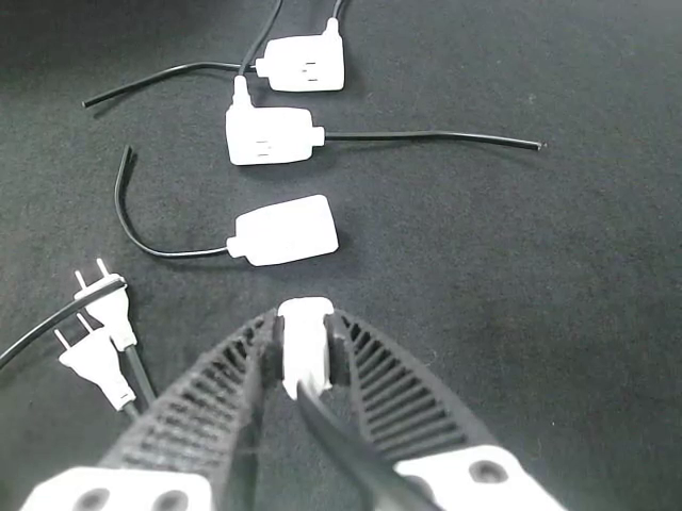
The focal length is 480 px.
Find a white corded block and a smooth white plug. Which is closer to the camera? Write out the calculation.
White corded block: at (263, 135), depth: about 26.6 cm
Smooth white plug: at (290, 231), depth: about 23.9 cm
Compare the depths: 23.9 < 26.6
Closer to the camera: smooth white plug
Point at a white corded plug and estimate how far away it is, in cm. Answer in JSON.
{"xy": [93, 357], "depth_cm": 23.0}
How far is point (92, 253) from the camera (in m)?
0.27
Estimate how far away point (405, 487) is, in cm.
7.6
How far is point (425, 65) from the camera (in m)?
0.31
